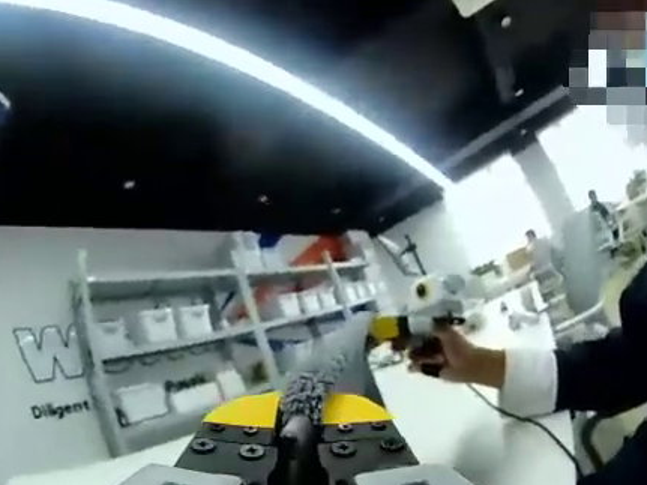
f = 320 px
Q1. Estimate depth: the surface at (334, 147). Tell me briefly.
A1. Measured from the camera, the surface at (334, 147) is 3.43 m away.

Q2. Estimate the camera's range to the surface at (113, 59). Tell me briefly.
A2. From where the picture was taken, the surface at (113, 59) is about 1.41 m away.

Q3. how far is the surface at (377, 188) from the surface at (95, 359) in real life
Tell me briefly.
A3. Taking depth into account, the surface at (95, 359) and the surface at (377, 188) are 4.27 m apart.

